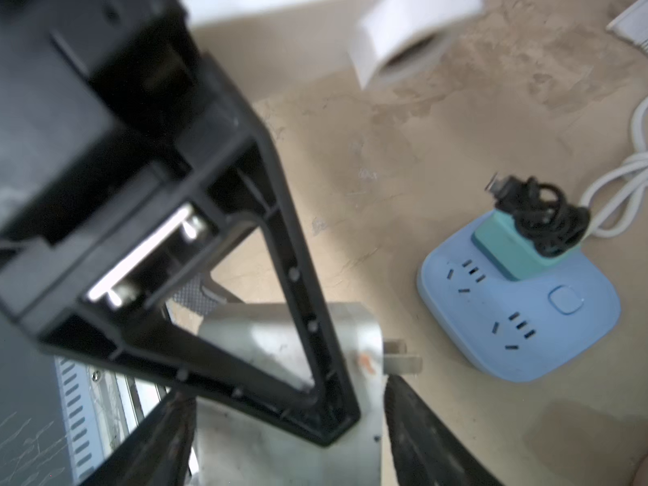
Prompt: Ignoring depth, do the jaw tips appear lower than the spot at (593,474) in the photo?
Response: No.

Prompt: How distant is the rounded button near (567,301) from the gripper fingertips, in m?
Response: 0.199m.

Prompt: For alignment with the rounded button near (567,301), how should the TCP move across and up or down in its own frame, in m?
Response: Right: 0.179m and down: 0.025m.

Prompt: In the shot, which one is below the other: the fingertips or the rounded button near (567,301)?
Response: The fingertips.

